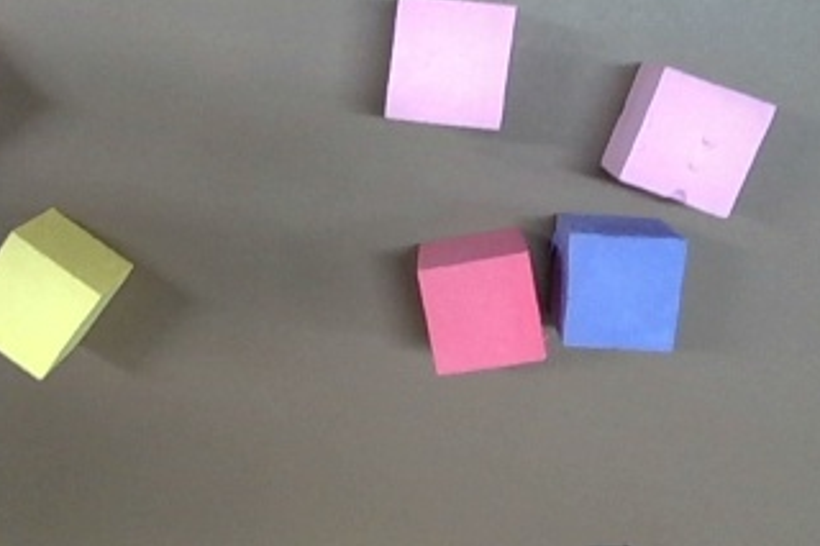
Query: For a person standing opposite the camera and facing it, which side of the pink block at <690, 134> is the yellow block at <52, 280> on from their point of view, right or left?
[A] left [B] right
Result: B
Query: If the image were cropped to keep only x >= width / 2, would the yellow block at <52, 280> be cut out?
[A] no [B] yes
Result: B
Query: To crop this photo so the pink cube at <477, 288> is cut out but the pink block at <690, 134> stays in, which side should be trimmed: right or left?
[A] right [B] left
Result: B
